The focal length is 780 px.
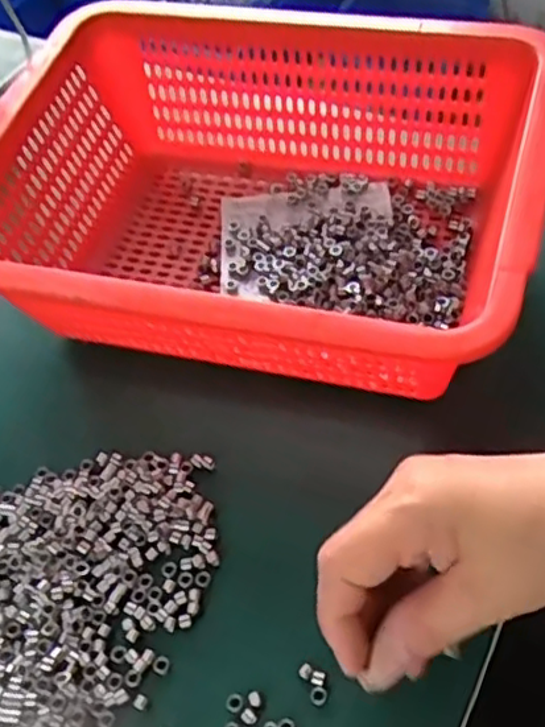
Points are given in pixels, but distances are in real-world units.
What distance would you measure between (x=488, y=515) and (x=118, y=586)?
0.645 ft

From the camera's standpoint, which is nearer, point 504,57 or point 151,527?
point 151,527

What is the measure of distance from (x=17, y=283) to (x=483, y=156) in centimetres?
28.6

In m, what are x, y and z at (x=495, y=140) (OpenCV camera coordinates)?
(0.136, -0.135, 0.480)

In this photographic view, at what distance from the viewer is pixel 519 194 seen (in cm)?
37.3

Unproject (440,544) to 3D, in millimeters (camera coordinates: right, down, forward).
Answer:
(61, 66, 278)

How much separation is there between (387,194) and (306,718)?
0.326 metres

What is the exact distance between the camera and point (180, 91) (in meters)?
0.541

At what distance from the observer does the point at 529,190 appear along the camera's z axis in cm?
37.7

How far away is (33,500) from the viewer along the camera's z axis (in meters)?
0.424

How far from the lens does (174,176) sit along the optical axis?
560 millimetres

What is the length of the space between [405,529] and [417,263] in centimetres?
23.1

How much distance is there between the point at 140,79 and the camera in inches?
21.42

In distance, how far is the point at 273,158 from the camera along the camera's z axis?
0.545m

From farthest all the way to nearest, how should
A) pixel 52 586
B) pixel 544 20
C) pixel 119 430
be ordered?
pixel 544 20 > pixel 119 430 > pixel 52 586

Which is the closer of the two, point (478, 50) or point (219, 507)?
point (219, 507)

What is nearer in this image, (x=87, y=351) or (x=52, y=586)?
(x=52, y=586)

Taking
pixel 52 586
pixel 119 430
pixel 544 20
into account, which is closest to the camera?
pixel 52 586

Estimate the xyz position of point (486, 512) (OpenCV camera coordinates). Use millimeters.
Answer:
(78, 55, 281)

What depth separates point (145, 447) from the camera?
434mm

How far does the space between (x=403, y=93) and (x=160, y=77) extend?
0.164 metres

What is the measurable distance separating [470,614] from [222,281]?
27.7 cm

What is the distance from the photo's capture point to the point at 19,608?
385 millimetres
